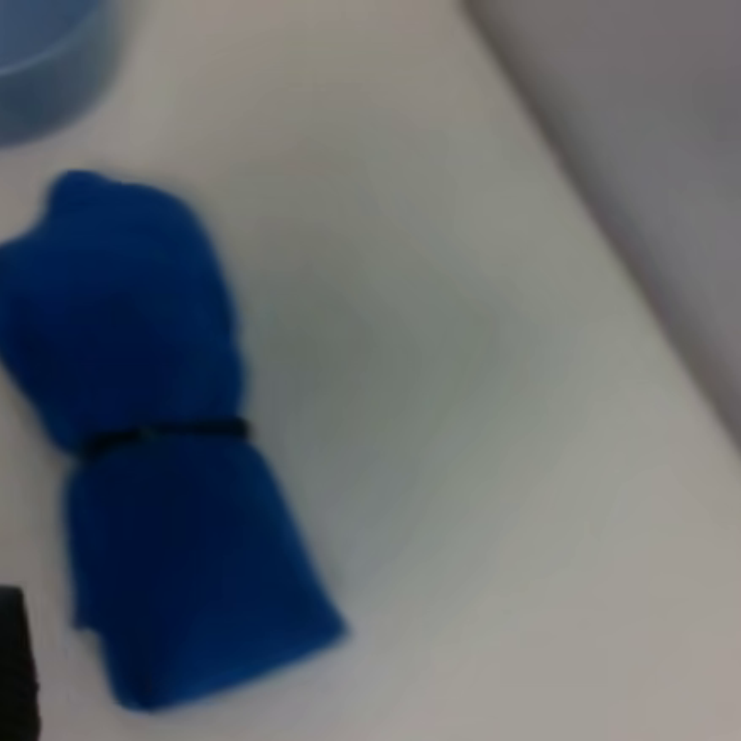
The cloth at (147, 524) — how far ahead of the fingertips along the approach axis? 14.8 cm
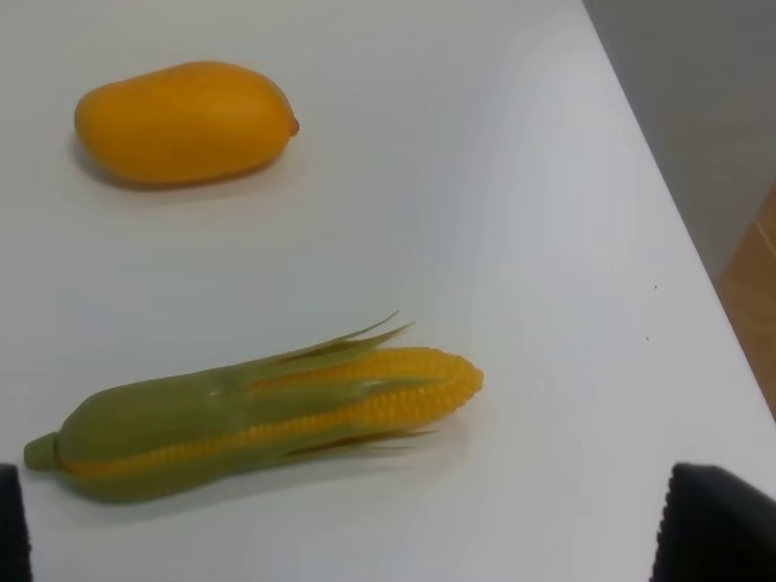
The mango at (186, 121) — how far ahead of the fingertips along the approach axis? 35.3 cm
